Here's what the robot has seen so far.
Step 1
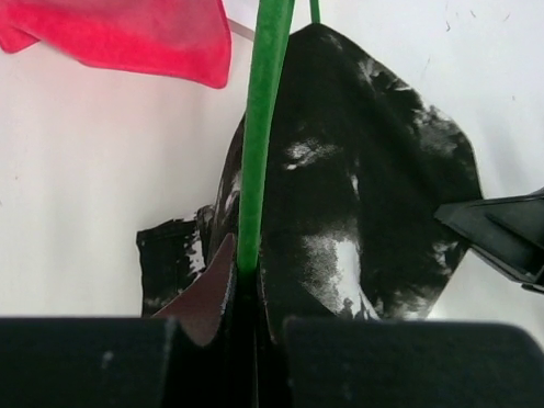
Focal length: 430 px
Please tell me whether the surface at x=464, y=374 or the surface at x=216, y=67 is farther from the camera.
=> The surface at x=216, y=67
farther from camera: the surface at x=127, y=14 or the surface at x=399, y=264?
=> The surface at x=127, y=14
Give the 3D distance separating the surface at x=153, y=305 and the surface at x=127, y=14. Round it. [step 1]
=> Around 12 inches
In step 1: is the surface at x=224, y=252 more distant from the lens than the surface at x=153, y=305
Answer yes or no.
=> No
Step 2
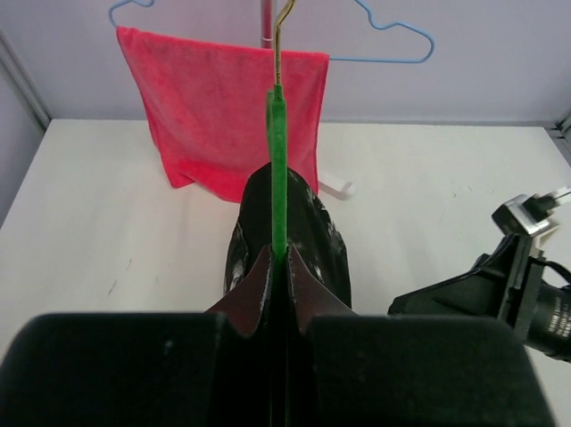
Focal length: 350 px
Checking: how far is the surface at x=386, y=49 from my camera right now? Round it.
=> Around 26 inches
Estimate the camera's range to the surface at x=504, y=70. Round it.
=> Around 28 inches
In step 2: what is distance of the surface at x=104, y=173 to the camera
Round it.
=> Around 25 inches
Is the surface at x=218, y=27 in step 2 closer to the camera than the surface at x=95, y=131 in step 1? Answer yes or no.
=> No
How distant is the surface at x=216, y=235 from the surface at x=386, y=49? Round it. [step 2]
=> Around 18 inches
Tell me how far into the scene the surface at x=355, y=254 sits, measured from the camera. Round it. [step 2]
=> Around 23 inches
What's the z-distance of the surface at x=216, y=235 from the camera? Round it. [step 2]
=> Around 23 inches
